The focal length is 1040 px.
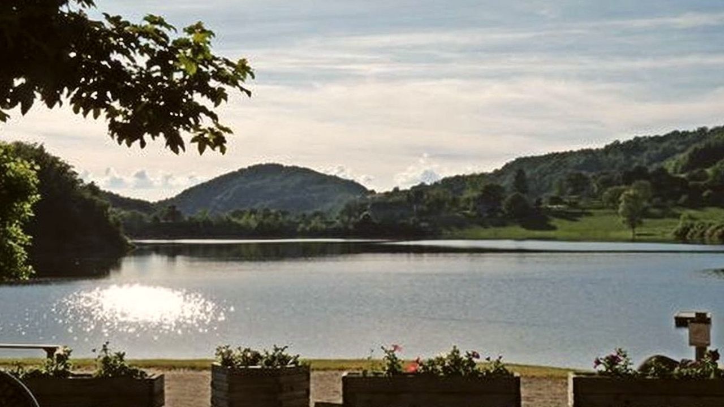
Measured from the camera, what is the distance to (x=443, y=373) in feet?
56.0

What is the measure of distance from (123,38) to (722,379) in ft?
37.3

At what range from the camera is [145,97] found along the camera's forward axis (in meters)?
10.6

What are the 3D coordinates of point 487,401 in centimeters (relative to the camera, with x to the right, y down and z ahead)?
(204, 321, 1689)

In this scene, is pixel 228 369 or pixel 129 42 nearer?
pixel 129 42

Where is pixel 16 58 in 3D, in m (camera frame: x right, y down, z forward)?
(-3.15, -1.32, 9.46)

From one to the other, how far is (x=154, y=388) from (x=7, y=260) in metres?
22.4

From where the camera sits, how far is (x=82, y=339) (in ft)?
196

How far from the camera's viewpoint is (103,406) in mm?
17172

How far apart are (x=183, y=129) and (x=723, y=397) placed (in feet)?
34.4

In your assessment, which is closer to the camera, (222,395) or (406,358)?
(222,395)

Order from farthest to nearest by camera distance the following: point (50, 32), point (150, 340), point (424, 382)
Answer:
point (150, 340) → point (424, 382) → point (50, 32)

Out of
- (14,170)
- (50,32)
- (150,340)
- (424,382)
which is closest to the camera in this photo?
(50,32)

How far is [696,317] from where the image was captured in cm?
2166

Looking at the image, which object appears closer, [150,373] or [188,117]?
[188,117]

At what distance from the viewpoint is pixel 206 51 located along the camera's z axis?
425 inches

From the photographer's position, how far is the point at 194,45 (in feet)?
35.3

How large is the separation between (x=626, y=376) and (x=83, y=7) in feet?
34.6

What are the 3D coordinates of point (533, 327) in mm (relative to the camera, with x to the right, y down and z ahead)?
(10181, 7363, 61688)

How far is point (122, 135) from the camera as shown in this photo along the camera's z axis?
1084 centimetres

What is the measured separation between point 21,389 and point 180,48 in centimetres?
385

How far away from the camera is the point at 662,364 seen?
18812 millimetres

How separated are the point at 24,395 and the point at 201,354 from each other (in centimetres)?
4166
